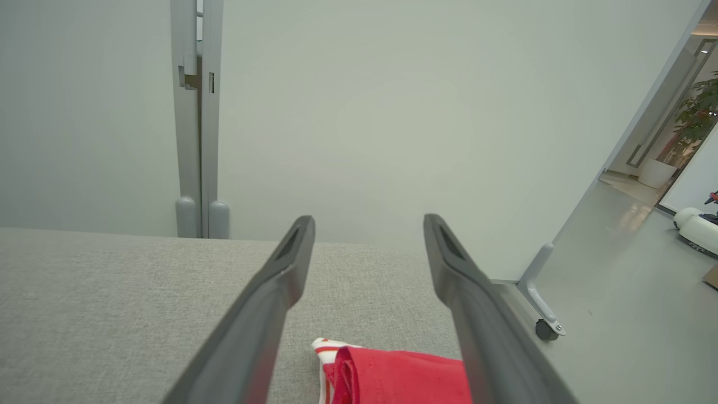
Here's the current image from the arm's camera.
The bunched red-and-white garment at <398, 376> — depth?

That's 170 millimeters.

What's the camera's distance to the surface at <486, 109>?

Roughly 613 millimeters.

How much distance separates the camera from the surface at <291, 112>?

It's about 544 millimeters away.

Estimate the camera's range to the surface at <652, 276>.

About 1410 millimeters from the camera.

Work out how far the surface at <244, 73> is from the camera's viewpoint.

496 millimeters from the camera.

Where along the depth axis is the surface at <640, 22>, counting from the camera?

Approximately 571 millimeters.

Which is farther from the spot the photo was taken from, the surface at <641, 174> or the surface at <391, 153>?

The surface at <641, 174> is further away.

